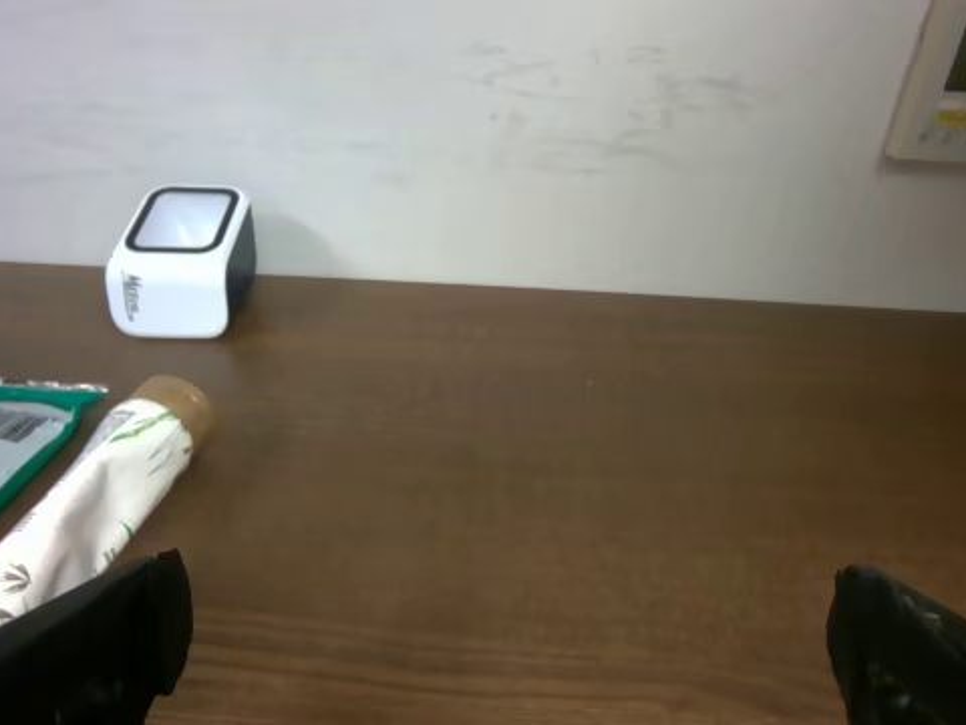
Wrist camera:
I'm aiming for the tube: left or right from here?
left
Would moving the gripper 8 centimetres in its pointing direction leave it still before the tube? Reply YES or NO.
YES
